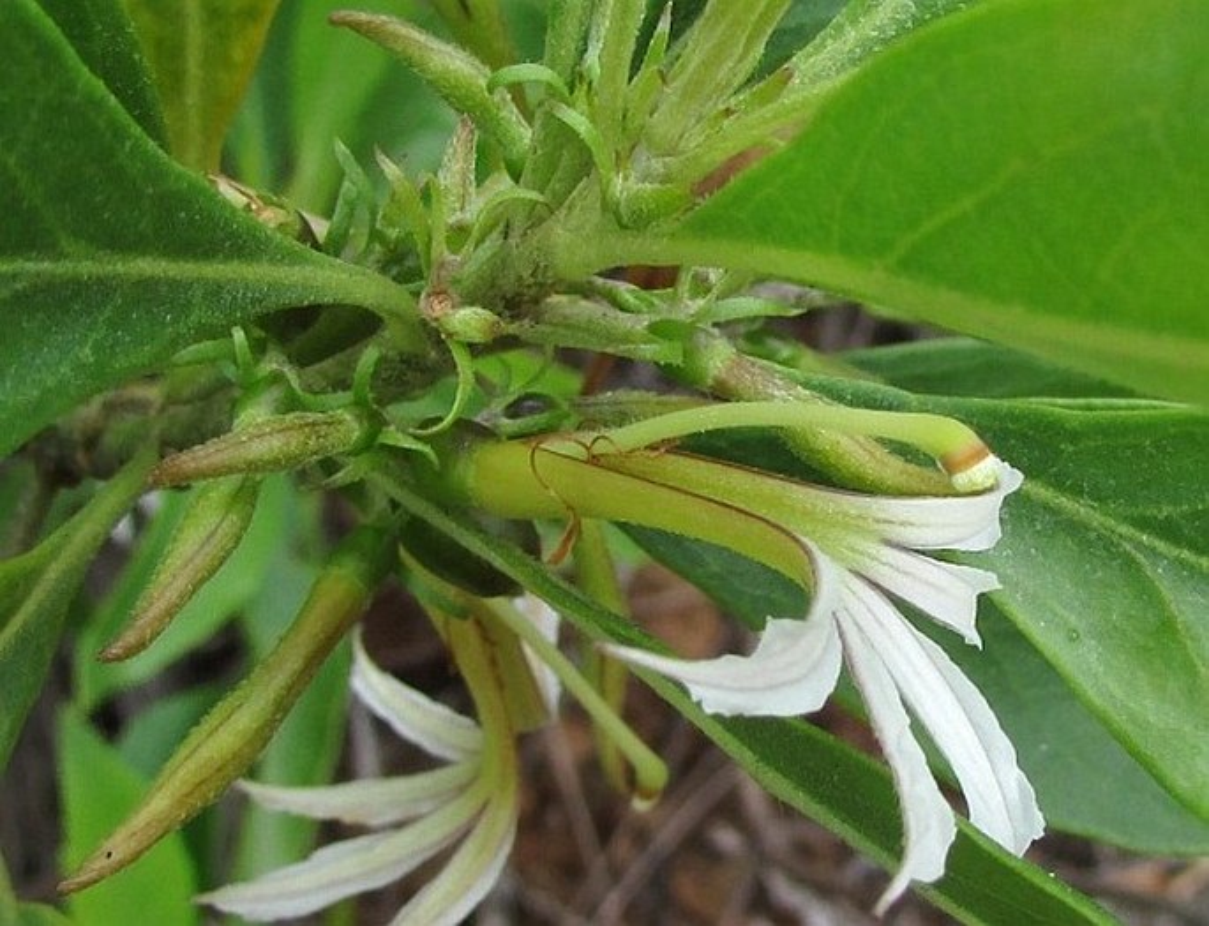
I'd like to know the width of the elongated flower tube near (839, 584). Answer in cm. 1.4 cm.
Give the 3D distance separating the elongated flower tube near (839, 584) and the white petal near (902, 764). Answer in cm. 0.7 cm.
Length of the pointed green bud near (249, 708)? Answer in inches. 0.8 in.
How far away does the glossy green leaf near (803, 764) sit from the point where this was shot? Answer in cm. 10.7 cm.
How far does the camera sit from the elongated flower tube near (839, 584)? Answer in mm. 94 mm.
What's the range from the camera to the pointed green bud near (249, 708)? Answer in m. 0.105 m.
